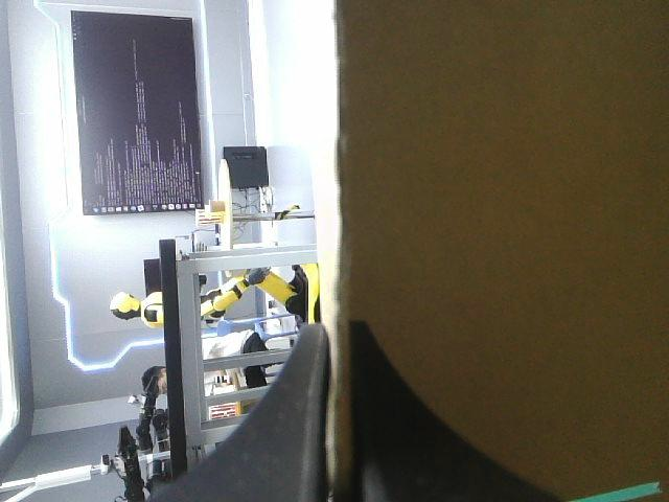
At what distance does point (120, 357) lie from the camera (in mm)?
4940

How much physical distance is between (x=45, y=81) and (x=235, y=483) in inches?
211.77

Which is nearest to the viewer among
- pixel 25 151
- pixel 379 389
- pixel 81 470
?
pixel 379 389

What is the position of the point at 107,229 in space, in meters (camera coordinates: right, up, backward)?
(-2.070, -0.037, -4.822)

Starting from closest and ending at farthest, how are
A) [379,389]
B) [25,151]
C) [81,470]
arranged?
1. [379,389]
2. [81,470]
3. [25,151]

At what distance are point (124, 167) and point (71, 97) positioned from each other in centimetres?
75.0

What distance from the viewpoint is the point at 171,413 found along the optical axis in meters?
1.596

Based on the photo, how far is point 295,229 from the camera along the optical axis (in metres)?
4.377

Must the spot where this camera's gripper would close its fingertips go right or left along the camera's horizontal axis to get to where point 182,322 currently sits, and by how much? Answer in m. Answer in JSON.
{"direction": "left", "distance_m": 0.463}

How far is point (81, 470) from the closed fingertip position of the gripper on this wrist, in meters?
2.111

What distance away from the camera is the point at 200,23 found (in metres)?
4.868

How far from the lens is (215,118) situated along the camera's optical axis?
497.7cm

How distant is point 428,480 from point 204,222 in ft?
11.573

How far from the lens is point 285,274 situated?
141.75 inches

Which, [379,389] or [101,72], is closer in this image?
[379,389]

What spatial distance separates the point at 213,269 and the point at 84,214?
3.547m

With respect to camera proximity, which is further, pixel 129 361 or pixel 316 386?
pixel 129 361

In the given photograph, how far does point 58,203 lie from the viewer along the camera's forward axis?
472.5cm

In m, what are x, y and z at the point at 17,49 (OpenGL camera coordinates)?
(-2.734, 1.538, -4.561)

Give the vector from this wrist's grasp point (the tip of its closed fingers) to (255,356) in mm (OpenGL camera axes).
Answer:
(-398, -658, -2613)

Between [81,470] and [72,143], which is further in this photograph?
[72,143]

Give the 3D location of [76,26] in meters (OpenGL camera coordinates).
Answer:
(-2.246, 1.764, -4.627)

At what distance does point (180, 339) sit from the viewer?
1.599 meters

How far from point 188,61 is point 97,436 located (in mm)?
3470

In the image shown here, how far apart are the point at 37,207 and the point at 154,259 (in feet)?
3.649

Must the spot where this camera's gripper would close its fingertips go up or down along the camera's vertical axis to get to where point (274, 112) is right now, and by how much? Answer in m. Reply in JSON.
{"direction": "up", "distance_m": 1.076}

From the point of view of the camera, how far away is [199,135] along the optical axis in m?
4.940
